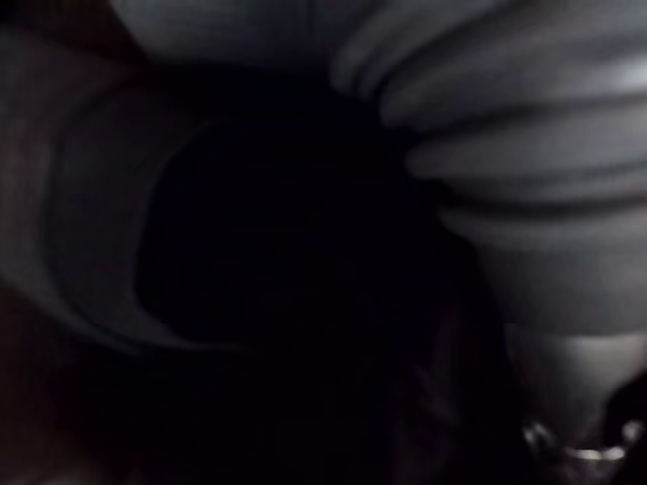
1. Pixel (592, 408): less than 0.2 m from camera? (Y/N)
Y.
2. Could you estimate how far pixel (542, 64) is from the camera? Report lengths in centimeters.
Approx. 8.4 cm.
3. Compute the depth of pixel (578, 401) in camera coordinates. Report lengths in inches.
Approx. 4.6 in.
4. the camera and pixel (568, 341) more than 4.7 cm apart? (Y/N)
Y.
